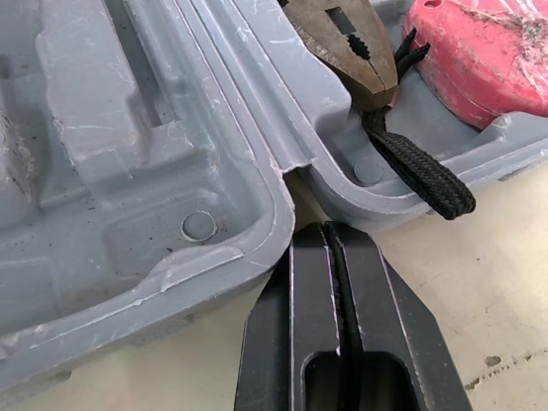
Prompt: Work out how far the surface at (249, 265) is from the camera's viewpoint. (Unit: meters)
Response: 0.073

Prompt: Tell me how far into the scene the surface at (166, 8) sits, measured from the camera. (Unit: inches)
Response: 4.4

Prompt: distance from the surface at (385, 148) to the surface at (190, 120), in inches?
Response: 2.0

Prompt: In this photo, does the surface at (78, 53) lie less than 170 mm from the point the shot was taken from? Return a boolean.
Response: true

